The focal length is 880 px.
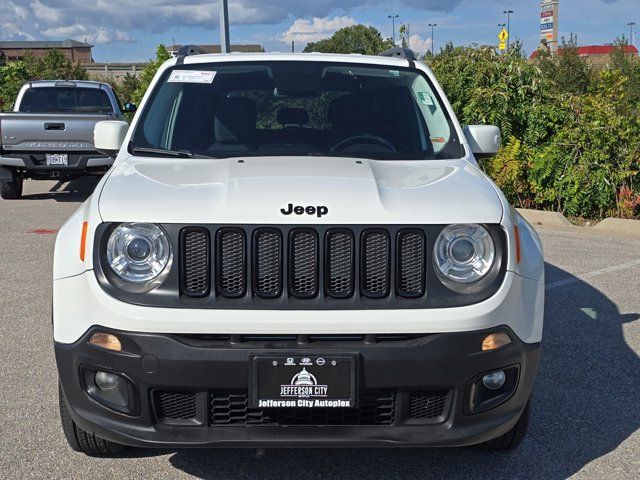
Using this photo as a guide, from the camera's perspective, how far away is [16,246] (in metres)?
9.50

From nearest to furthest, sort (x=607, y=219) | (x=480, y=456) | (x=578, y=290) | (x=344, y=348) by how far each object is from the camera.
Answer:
(x=344, y=348) < (x=480, y=456) < (x=578, y=290) < (x=607, y=219)

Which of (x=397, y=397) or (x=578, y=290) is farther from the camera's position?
(x=578, y=290)

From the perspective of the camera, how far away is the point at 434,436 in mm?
3303

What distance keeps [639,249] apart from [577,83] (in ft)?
60.7

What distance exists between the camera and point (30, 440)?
409 cm

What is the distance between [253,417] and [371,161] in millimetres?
1459

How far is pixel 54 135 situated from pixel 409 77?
857 cm

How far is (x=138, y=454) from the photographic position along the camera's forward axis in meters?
3.93

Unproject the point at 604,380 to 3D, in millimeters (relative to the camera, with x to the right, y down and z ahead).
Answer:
(1628, 804, 5031)

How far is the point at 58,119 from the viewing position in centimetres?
1248

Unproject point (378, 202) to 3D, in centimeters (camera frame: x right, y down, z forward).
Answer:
(22, -14, 338)

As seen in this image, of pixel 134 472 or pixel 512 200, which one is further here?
pixel 512 200

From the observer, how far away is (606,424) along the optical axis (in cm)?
436

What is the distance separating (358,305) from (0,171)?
36.1ft

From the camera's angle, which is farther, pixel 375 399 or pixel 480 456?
pixel 480 456

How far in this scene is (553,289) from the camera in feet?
24.2

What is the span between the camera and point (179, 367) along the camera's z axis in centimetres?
316

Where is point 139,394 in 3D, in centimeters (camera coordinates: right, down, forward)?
(-67, 57, 324)

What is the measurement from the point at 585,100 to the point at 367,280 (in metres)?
9.26

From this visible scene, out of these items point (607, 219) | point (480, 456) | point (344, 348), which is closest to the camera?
point (344, 348)

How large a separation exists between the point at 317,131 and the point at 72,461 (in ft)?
6.77

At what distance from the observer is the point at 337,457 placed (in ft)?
12.9
